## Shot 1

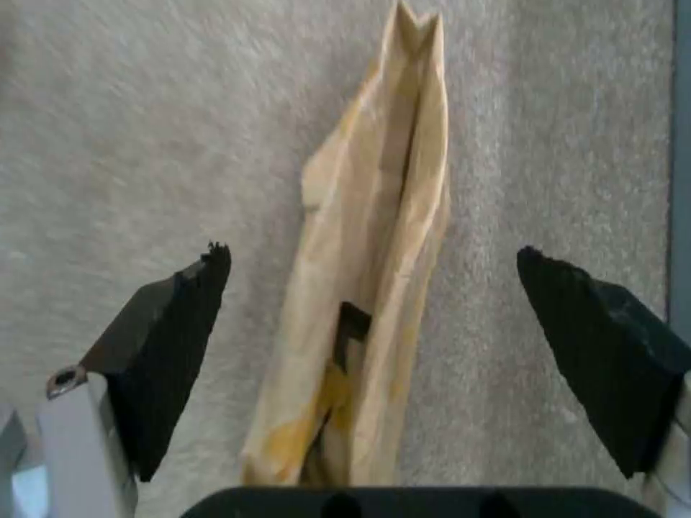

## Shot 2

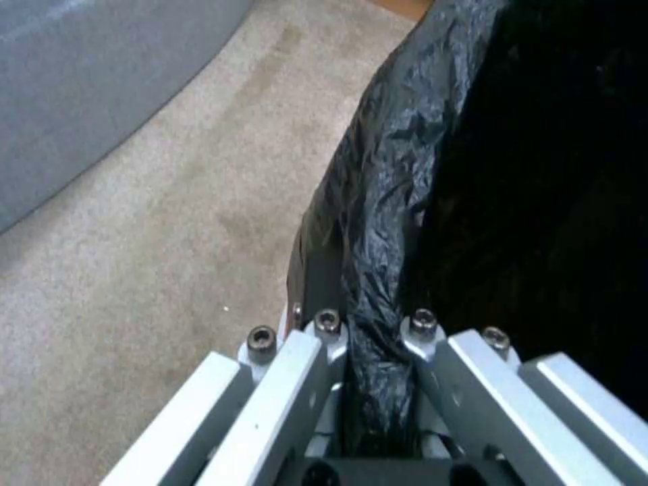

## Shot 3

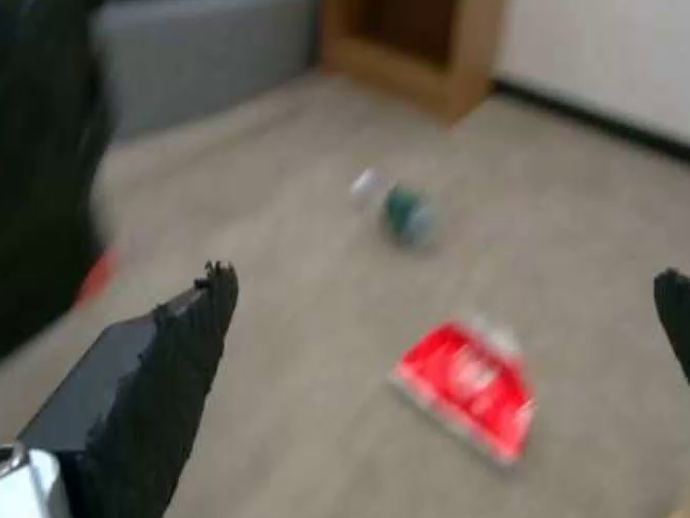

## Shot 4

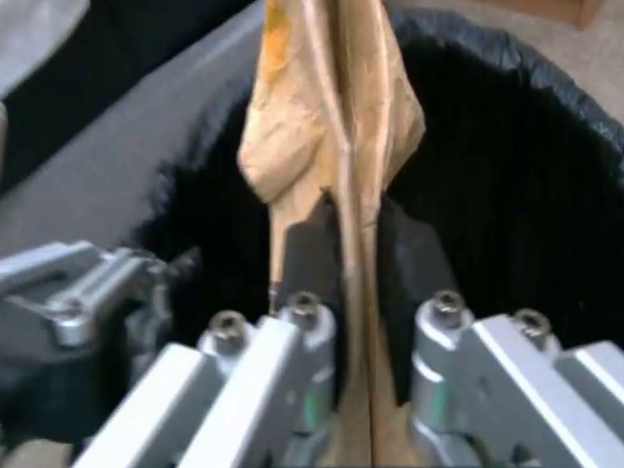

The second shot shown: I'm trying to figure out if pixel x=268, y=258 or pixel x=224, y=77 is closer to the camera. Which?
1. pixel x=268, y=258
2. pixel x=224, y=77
1.
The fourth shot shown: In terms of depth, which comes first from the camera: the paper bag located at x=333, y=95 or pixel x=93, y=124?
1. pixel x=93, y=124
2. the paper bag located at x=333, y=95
2.
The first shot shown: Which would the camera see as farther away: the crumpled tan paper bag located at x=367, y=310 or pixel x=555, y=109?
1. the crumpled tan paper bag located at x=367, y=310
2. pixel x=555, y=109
2.
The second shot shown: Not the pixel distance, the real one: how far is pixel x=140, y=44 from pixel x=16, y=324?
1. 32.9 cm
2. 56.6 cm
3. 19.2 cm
1.
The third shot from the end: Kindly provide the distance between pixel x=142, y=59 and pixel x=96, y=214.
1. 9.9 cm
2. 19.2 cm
2.
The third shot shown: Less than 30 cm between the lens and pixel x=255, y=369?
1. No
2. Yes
1.
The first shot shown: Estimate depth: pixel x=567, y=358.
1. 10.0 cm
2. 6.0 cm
1.
